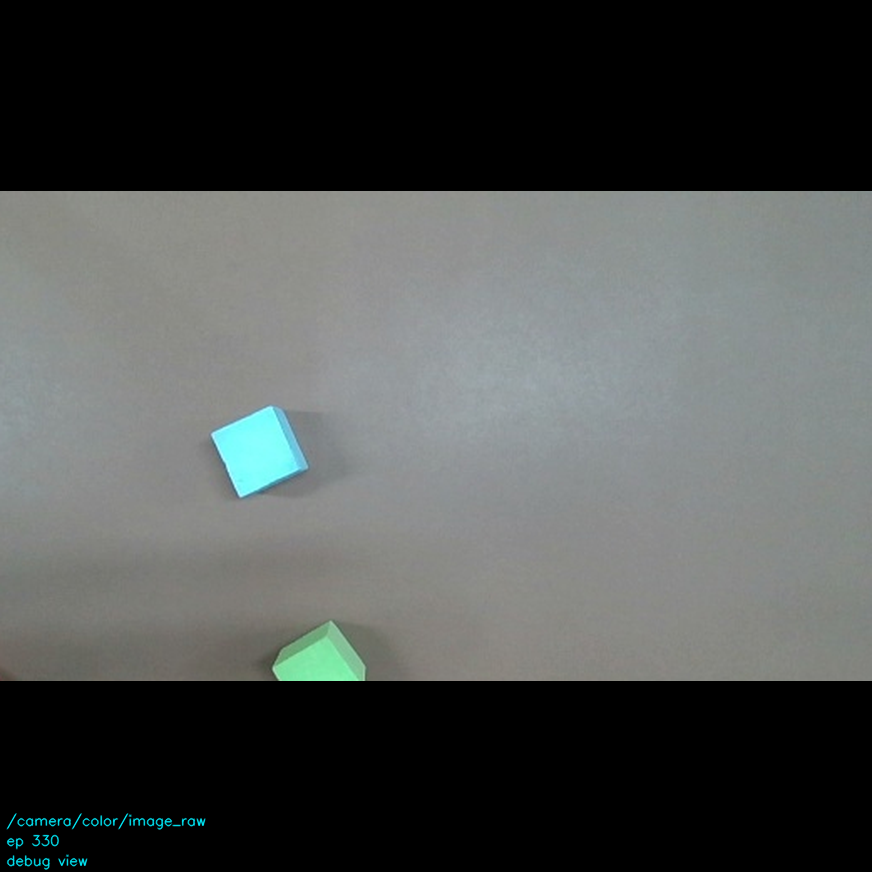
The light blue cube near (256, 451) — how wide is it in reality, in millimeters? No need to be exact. 65mm.
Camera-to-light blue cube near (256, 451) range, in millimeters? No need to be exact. 559mm.
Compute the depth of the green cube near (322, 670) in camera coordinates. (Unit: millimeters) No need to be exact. 577mm.
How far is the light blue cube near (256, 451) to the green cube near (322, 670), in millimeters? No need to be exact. 202mm.
